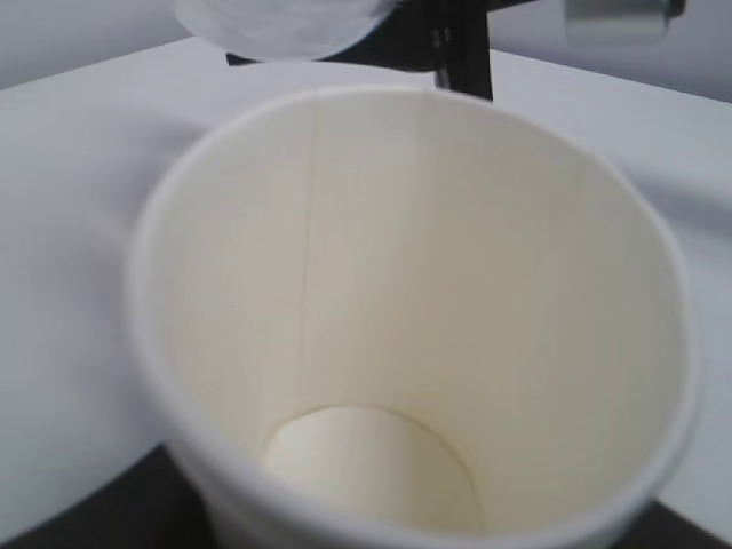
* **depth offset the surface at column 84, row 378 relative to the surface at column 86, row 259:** -52 mm
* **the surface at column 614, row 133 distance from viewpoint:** 425 mm
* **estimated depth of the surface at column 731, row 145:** 426 mm
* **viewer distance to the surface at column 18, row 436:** 161 mm
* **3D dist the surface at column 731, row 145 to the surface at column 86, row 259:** 442 mm
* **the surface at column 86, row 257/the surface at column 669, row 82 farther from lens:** the surface at column 669, row 82
